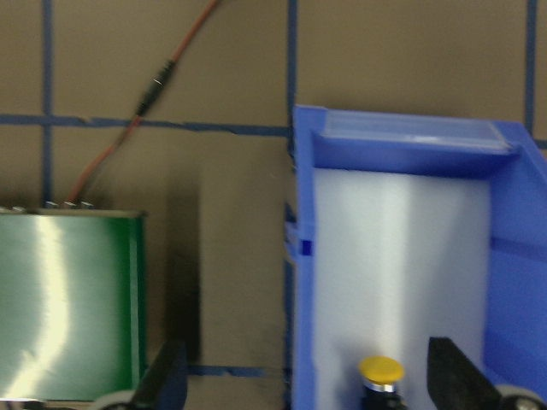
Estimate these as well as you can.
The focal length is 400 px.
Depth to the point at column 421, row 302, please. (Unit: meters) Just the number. 0.377
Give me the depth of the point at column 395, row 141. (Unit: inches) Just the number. 12.9
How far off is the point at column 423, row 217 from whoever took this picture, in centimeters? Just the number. 37.1
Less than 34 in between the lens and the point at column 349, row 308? Yep.
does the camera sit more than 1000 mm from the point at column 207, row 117 Nope.
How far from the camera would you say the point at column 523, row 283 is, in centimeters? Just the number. 32.6
